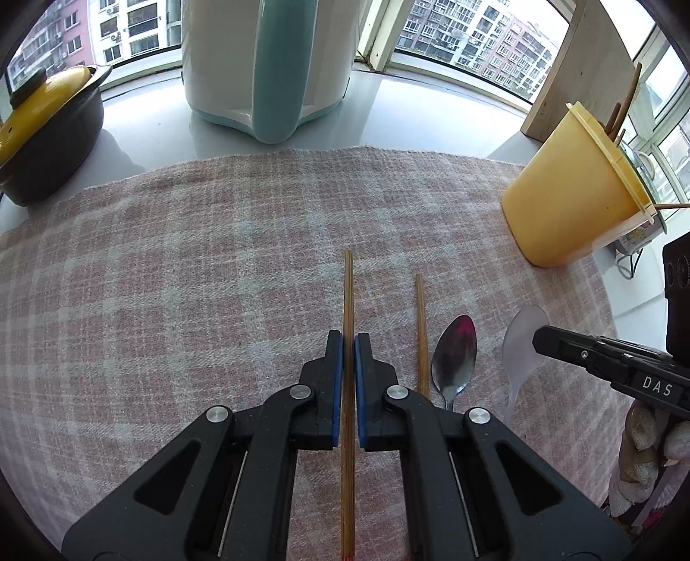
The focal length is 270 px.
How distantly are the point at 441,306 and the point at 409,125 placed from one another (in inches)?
8.32

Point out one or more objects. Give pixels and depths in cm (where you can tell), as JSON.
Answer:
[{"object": "yellow lid", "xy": [45, 103]}, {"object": "wooden board", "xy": [582, 65]}, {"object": "checked cloth", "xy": [194, 281], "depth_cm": 13.9}, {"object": "metal spoon", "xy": [454, 363], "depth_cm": 15.0}, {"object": "yellow utensil tub", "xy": [569, 203], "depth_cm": 15.5}, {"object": "wooden chopstick", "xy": [348, 298]}]

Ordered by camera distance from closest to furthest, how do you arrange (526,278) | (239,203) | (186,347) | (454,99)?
(186,347) < (239,203) < (526,278) < (454,99)

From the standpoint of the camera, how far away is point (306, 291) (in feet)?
0.51

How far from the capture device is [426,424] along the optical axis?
64 millimetres

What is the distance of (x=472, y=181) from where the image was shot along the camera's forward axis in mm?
243

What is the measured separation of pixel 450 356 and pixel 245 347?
121 mm

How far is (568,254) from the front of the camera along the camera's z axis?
0.618 feet

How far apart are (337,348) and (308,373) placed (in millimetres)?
19

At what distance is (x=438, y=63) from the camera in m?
0.37

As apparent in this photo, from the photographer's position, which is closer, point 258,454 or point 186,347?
point 258,454

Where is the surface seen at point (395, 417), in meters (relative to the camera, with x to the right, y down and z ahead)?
(0.015, 0.044, 0.072)

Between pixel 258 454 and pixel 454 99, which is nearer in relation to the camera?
pixel 258 454

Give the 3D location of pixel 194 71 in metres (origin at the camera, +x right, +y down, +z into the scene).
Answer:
(-0.125, -0.165, 0.144)

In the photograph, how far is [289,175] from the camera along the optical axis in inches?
7.34

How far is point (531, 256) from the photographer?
0.693ft

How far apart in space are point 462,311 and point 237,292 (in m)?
0.15

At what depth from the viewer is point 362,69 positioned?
31.8 centimetres
